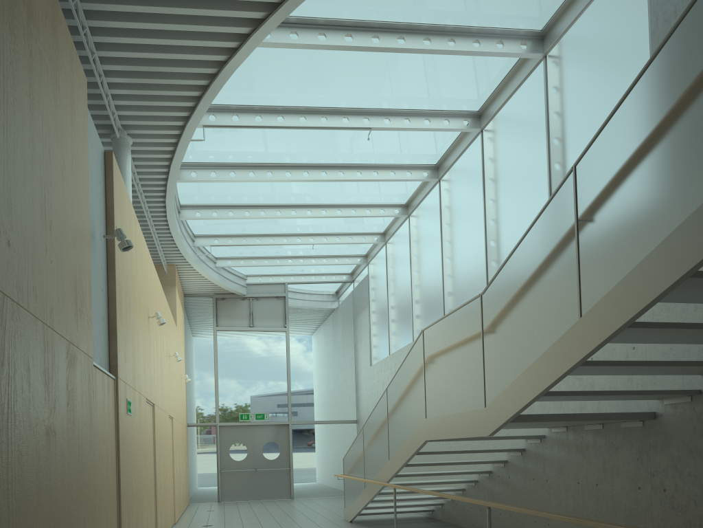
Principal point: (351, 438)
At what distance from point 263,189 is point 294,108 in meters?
2.73

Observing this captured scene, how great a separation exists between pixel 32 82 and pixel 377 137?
6838mm

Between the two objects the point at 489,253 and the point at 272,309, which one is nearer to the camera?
the point at 489,253

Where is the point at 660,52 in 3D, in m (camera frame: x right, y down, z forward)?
(1.59, -1.98, 3.00)

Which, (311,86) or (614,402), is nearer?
(614,402)

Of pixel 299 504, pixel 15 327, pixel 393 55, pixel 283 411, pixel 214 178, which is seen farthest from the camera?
pixel 283 411

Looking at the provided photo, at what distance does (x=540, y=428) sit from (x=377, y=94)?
16.0ft

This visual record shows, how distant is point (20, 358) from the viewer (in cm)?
271

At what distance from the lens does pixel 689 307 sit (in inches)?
190

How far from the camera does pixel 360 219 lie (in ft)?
40.9

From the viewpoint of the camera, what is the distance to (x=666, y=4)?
498 centimetres

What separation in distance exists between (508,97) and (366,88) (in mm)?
1887

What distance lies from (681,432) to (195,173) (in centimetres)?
828

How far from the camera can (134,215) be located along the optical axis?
6649 mm

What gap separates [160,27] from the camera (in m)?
5.38

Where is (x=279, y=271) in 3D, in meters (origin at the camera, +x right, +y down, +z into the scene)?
(-1.97, -4.59, 15.99)

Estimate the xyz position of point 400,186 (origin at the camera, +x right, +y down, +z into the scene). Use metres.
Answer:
(0.92, -4.70, 10.88)

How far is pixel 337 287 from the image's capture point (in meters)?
16.7

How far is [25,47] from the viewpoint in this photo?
2.89 metres

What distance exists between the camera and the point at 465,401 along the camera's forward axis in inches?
217

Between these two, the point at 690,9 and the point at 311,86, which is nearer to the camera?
the point at 690,9

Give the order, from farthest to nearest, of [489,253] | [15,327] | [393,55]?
[489,253] → [393,55] → [15,327]

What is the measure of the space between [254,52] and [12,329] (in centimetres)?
561
